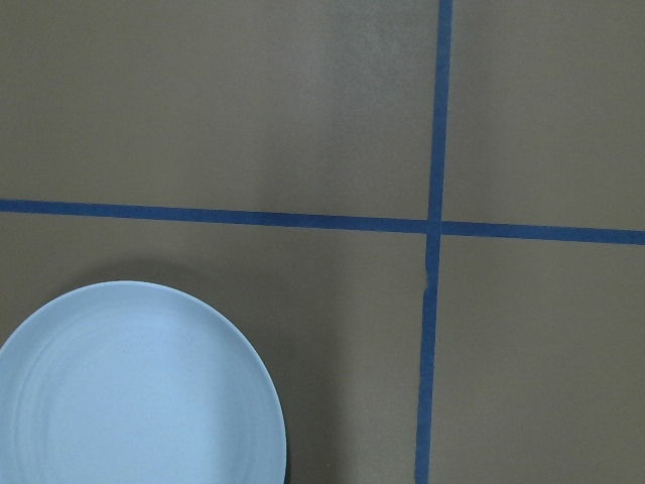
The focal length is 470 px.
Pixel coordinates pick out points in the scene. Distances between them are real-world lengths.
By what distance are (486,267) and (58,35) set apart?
385 mm

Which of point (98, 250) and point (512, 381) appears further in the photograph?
point (98, 250)

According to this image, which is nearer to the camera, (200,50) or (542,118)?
(542,118)

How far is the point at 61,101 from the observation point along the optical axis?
0.375 m

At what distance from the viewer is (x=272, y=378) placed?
352 mm

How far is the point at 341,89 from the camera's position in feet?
1.170

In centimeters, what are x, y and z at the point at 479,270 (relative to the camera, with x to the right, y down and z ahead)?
(11.4, 2.2, 34.1)

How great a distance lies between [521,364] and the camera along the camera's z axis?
0.335 m

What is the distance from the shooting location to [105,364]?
357mm

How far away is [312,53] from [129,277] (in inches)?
8.85

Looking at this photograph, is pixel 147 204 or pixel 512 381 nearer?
pixel 512 381

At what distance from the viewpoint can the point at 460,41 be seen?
0.351 meters

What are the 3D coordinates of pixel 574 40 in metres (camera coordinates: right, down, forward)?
(0.186, -0.148, 0.344)

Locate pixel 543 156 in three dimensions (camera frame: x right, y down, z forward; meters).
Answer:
(0.161, -0.061, 0.341)

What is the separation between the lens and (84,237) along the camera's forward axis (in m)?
0.368

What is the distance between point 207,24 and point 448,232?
0.815 feet

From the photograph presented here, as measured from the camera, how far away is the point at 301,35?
1.185 ft

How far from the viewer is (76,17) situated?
37.8cm

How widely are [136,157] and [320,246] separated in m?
0.162

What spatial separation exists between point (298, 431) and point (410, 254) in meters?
0.156

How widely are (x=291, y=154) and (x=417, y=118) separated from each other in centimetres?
9.9
